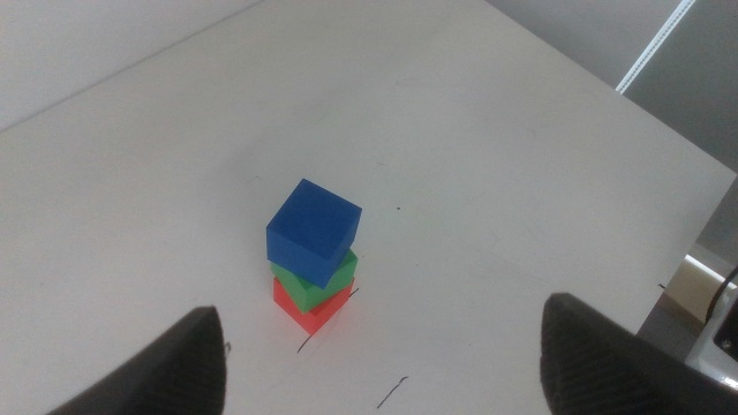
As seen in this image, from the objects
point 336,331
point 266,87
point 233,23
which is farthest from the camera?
point 233,23

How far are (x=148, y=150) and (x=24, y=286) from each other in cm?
18.4

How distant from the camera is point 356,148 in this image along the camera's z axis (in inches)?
24.50

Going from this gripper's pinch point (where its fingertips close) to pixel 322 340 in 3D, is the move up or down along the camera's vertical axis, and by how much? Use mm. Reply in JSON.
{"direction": "down", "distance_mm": 92}

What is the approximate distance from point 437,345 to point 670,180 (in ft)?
1.246

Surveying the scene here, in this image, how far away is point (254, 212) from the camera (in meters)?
0.557

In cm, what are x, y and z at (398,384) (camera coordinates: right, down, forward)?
(2.7, 15.9, 47.0)

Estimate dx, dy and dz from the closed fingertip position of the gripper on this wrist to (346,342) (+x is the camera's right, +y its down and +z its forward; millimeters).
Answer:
(-25, 95, 367)

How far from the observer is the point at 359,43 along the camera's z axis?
2.402ft

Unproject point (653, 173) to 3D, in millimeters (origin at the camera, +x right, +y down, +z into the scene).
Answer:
(352, -42, 650)

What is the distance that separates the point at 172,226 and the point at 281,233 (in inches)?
8.74

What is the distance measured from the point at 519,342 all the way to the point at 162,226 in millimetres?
374

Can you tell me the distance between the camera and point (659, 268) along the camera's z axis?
1.876 feet

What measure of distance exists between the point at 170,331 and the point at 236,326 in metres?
0.399

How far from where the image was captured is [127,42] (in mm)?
580

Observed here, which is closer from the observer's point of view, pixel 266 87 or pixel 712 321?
pixel 712 321

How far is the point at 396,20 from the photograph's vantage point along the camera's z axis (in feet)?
2.527

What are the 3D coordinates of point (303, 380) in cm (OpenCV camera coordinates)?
(-5.7, 15.3, 46.3)

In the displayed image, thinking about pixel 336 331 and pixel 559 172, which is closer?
pixel 336 331

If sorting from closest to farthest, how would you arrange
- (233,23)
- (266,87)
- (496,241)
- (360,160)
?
(496,241)
(360,160)
(266,87)
(233,23)

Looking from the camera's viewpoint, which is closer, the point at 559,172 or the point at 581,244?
the point at 581,244

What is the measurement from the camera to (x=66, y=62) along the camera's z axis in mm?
537

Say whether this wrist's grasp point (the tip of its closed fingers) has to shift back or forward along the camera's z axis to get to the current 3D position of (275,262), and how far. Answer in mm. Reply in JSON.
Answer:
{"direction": "forward", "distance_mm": 286}

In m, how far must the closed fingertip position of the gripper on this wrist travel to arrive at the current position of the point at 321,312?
0.341

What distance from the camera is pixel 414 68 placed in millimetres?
714

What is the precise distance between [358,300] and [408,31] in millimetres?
431

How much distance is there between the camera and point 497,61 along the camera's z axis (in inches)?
29.18
